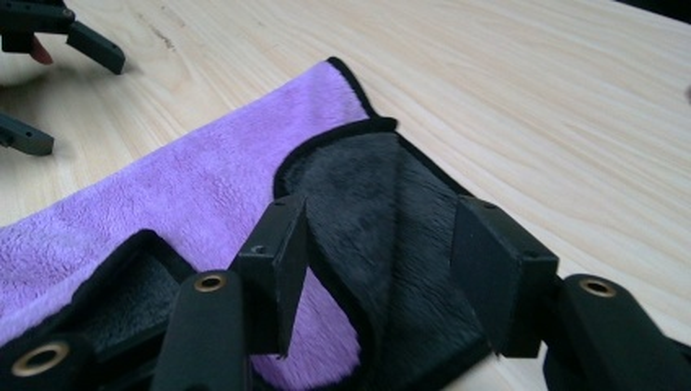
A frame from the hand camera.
Operator: What's the range from the camera to the surface at (512, 183)?
1. 9.4 centimeters 2. 20.5 centimeters 3. 44.7 centimeters 4. 97.4 centimeters
Robot: 2.
Operator: Is the surface at (649, 103) or is the surface at (541, 214) the farther one from the camera?
1. the surface at (541, 214) 2. the surface at (649, 103)
Robot: 2.
Operator: The surface at (636, 75) is how far from the camera?
1. 46.3 centimeters 2. 14.1 centimeters 3. 83.9 centimeters 4. 25.6 centimeters
Robot: 4.
Operator: How far off is the surface at (636, 232) from whoever took this picture?
1. 34.4 centimeters 2. 18.2 centimeters
Robot: 2.
Operator: What distance separates the surface at (520, 171) from the camera?
1. 21.0 centimeters 2. 11.0 centimeters
Robot: 1.
Operator: Camera distance of the surface at (212, 111)?
1. 59.5 centimeters 2. 26.3 centimeters 3. 89.5 centimeters 4. 39.6 centimeters
Robot: 2.
Operator: Can you measure the surface at (512, 183) to the surface at (636, 75)?
1. 9.8 centimeters 2. 14.9 centimeters 3. 6.4 centimeters 4. 22.7 centimeters
Robot: 2.
Operator: Please estimate how far the surface at (636, 232) lies from the surface at (520, 171).
1. 6.4 centimeters 2. 10.4 centimeters
Robot: 1.
